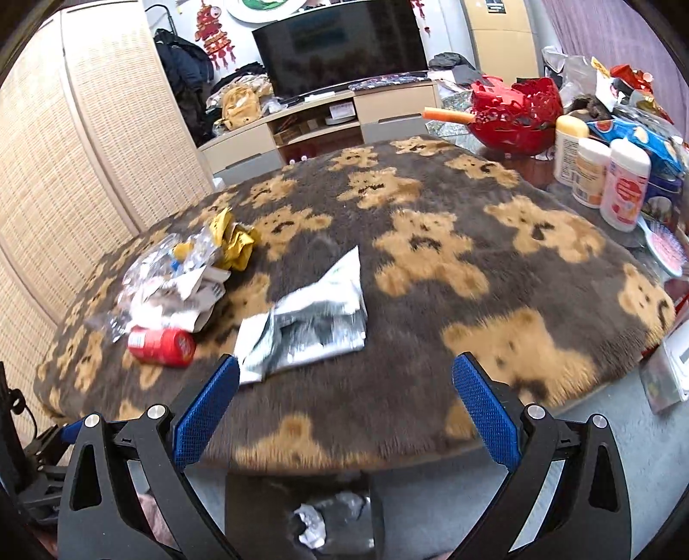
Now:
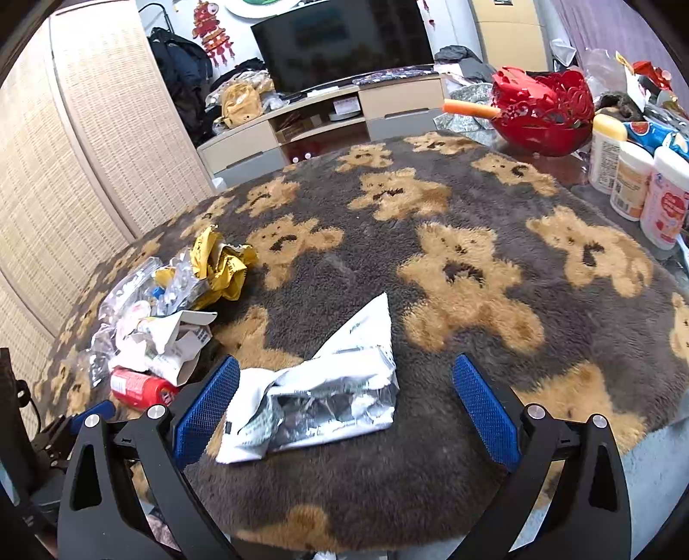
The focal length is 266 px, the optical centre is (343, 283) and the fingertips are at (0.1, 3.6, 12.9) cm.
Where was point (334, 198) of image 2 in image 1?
[326, 192]
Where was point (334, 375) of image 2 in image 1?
[319, 299]
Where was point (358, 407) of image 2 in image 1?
[337, 333]
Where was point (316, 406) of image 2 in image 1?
[306, 331]
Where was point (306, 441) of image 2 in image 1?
[297, 361]
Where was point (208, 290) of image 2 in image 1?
[221, 259]
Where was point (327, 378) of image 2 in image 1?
[314, 301]
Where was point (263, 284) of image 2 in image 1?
[266, 257]
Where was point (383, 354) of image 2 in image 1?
[354, 286]
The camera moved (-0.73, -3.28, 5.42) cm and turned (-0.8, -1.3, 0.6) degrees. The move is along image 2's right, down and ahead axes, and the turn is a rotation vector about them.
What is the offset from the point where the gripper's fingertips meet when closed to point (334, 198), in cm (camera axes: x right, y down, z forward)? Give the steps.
Match in image 1: (326, 192)
Lens distortion: too large to triangulate
Depth ≈ 31.7 cm
Right of the camera ≈ -1.1 cm
Down from the camera ≈ -10.5 cm
Offset = (right, down, depth) - fingertips = (-1.1, -10.5, 31.7) - (0.1, 3.6, 12.9) = (-1.2, -14.1, 18.8) cm
Would the fingertips close on that exact spot? no
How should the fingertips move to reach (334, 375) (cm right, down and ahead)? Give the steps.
Match in image 1: (319, 299)
Lens distortion: small
Without the rotation = (319, 299) rotated by (0.8, 1.3, -0.6) degrees = (325, 295)
Parallax in y = 295 - 375 = -80 px
Pixels from centre = 295 - 283 = 12 px
Depth = (focal length · move down - pixels from centre · move ahead) / parallax = (266 · (-3.28) - 12 · 5.42) / (-80) = (-872.48 - 65.04) / (-80) = -937.52 / (-80) = 11.7 cm
Right of the camera ≈ -0.4 cm
Down from the camera ≈ 4.2 cm
Offset = (right, down, depth) - fingertips = (-0.4, 4.2, 11.7) - (0.1, 3.6, 12.9) = (-0.5, 0.6, -1.2) cm
Would the fingertips close on that exact spot? yes
